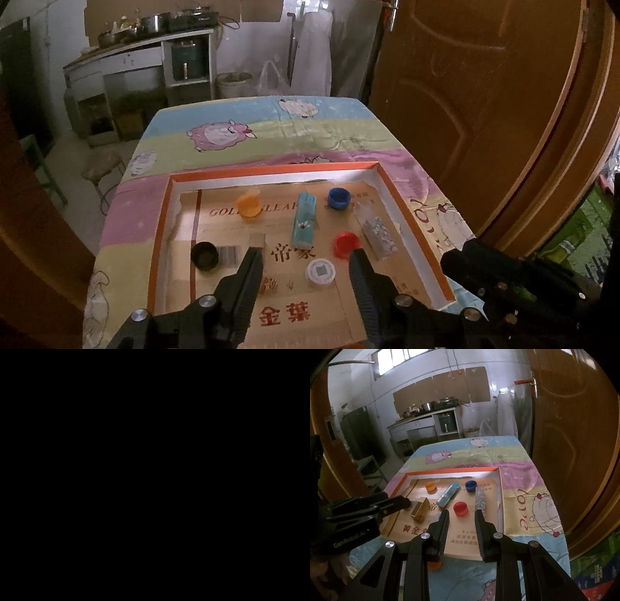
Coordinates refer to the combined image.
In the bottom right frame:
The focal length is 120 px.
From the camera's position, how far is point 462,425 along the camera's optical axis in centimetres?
184.2

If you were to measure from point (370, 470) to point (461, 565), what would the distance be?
274.7 centimetres

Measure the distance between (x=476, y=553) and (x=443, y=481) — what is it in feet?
0.732

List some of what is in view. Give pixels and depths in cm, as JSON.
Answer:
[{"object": "small gold box", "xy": [420, 510], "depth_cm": 26.5}, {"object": "red cap", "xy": [460, 508], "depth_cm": 25.0}]

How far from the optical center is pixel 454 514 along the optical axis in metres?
0.256

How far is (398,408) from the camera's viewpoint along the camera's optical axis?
1.817 metres

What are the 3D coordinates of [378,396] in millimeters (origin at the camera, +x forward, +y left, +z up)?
(1597, 1818, 1851)

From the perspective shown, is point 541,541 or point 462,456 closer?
point 541,541

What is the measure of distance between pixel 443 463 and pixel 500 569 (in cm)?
42.1

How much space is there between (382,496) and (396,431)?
1989mm

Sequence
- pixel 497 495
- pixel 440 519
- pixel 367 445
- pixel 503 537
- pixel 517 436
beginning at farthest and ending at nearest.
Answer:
1. pixel 367 445
2. pixel 517 436
3. pixel 497 495
4. pixel 440 519
5. pixel 503 537

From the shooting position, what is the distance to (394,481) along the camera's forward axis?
41.1cm

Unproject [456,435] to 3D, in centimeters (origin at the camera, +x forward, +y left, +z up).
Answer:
(169.4, 9.2, 69.5)

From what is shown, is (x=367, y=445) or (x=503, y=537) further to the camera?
(x=367, y=445)

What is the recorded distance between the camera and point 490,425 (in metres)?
1.282

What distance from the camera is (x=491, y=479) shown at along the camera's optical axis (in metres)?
0.318

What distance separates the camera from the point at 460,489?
1.030ft

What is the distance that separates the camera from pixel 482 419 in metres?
1.822
